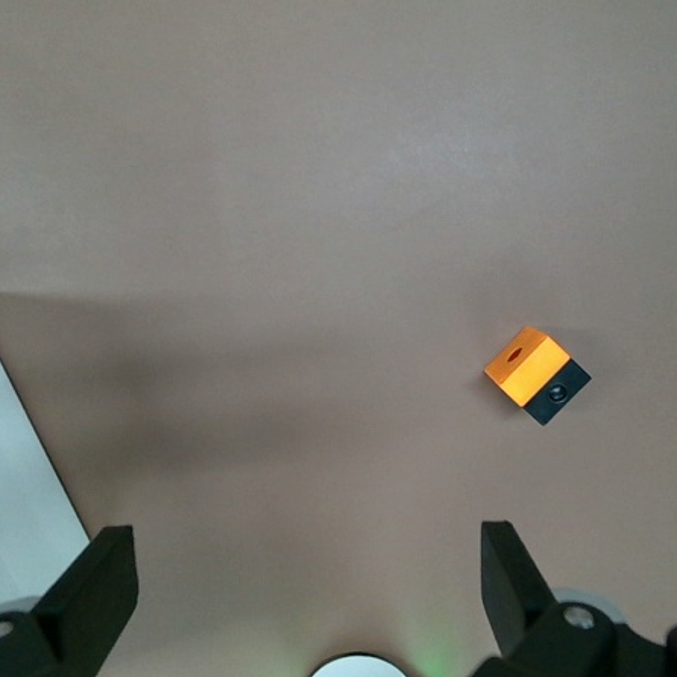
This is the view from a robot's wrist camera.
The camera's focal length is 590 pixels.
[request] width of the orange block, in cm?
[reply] 7.1
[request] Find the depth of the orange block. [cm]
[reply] 59.0
